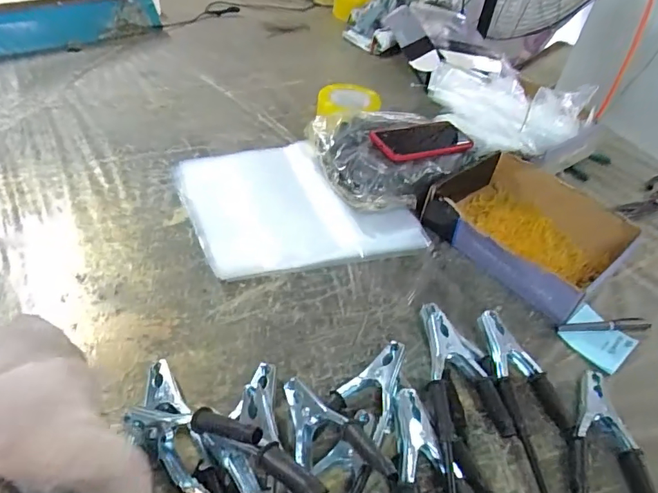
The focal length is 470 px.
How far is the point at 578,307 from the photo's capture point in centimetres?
60.8

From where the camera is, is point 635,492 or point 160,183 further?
point 160,183

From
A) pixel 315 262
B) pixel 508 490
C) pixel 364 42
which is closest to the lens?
pixel 508 490

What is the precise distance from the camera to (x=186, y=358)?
0.527 meters

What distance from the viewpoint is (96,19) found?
1066 mm

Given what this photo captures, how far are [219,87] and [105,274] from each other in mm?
543

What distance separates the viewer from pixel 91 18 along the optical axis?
3.468 feet

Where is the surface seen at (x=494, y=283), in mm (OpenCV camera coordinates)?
(224, 50, 641)

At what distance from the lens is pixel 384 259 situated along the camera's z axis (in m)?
0.663

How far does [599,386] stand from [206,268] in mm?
493

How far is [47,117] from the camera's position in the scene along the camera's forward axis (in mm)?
839

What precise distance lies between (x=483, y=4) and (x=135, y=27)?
2.965 feet

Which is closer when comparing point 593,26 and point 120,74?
point 120,74

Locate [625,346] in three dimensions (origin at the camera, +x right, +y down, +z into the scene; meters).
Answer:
(0.368, 0.124, 0.587)

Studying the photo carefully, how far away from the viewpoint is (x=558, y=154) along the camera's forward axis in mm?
796

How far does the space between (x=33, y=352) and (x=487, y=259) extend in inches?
21.57

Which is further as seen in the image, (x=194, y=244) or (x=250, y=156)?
(x=250, y=156)

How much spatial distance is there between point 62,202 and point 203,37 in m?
0.661

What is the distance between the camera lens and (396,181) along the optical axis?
686mm

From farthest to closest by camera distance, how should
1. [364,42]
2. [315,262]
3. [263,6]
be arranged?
[263,6] > [364,42] > [315,262]

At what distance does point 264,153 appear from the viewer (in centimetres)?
79.4

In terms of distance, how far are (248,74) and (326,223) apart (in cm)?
52.5

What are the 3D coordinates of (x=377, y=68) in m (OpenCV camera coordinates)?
(0.109, -0.399, 1.061)
